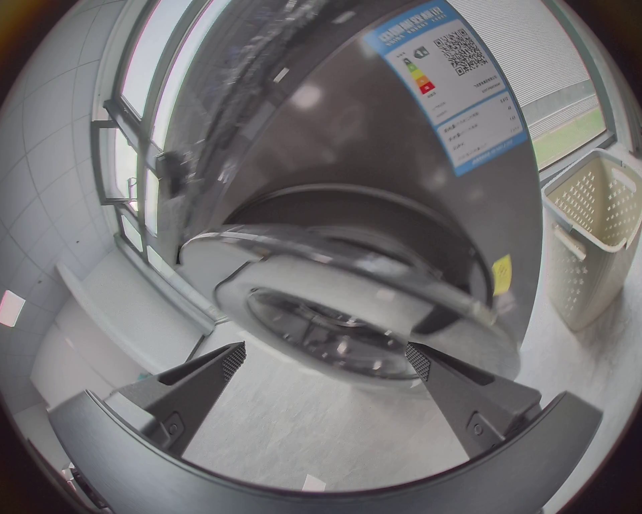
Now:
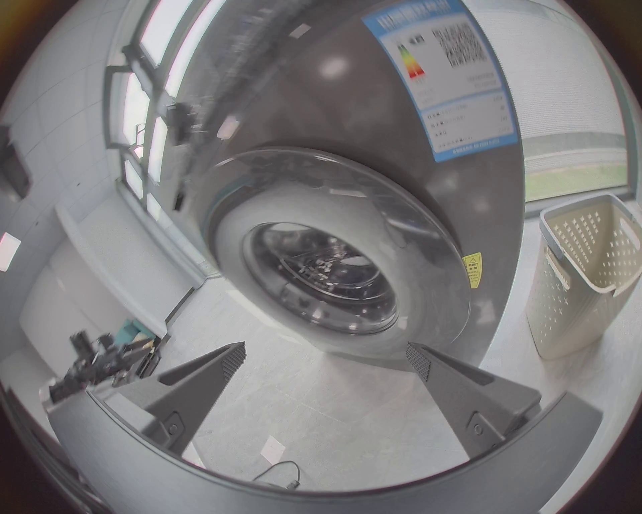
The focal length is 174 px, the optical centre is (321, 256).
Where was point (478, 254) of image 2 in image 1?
[507, 257]
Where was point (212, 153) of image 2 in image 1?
[210, 204]
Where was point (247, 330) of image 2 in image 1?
[267, 372]
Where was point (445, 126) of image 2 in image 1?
[461, 137]
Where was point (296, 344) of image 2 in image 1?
[321, 380]
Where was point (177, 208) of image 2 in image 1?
[178, 262]
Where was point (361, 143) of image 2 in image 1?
[375, 169]
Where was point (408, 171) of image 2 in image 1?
[428, 191]
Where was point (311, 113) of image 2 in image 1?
[316, 145]
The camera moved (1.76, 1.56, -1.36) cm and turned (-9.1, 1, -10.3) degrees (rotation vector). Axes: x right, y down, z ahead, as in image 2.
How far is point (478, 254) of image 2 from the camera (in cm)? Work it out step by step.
Same point in image 1: (507, 257)
Lens distortion: too large to triangulate
Depth ≈ 13.1 cm
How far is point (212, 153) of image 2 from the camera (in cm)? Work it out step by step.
Same point in image 1: (210, 204)
Lens distortion: too large to triangulate
Depth ≈ 16.9 cm
